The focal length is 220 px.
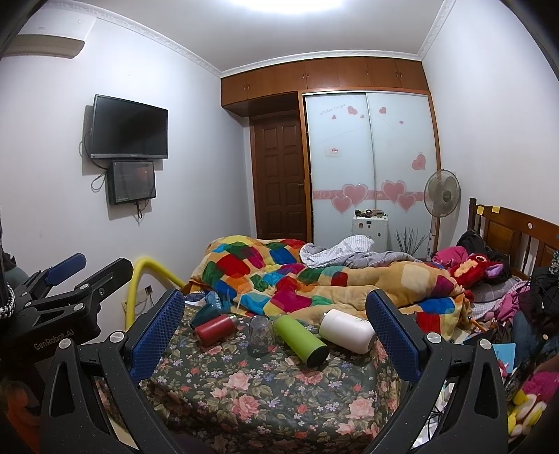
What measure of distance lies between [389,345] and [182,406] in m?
0.502

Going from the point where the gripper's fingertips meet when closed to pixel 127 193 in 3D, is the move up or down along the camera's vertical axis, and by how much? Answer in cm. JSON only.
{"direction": "up", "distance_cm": 29.4}

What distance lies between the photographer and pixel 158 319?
0.086 metres

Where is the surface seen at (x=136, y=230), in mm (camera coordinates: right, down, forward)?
(-1014, -6, 1385)

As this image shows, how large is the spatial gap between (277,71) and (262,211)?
2.033 metres

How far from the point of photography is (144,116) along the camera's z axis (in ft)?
4.158

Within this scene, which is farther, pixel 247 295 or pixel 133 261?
pixel 133 261

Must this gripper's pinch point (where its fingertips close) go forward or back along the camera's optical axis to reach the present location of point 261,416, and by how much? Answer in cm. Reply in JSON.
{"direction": "forward", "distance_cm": 17.9}

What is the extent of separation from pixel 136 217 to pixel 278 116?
2435mm

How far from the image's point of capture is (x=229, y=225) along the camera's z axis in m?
2.746

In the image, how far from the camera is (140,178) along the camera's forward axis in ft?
4.335

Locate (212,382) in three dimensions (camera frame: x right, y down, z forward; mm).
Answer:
(-139, 350, 395)

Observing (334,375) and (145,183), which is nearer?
(334,375)

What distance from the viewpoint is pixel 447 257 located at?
3.548ft

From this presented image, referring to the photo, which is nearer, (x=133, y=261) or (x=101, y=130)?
(x=101, y=130)

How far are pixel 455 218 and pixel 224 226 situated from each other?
260.6cm

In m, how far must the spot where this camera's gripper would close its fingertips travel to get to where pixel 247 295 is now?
0.825

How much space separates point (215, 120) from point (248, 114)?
75.9 centimetres

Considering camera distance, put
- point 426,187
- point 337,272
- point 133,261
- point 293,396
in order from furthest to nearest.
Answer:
point 426,187
point 133,261
point 337,272
point 293,396

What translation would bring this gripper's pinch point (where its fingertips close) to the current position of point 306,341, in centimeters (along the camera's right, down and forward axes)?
(7.6, 21.7, 31.7)

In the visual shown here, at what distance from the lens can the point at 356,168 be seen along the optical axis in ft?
7.022

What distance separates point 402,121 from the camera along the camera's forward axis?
1.821 meters

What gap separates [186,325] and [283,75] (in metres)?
2.650

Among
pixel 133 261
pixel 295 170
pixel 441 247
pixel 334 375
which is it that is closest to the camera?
pixel 334 375

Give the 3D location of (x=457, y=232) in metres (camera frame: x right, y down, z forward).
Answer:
(1.744, 0.015, 1.478)

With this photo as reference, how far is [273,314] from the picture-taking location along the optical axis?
793 mm

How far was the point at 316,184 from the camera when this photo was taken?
2.337 meters
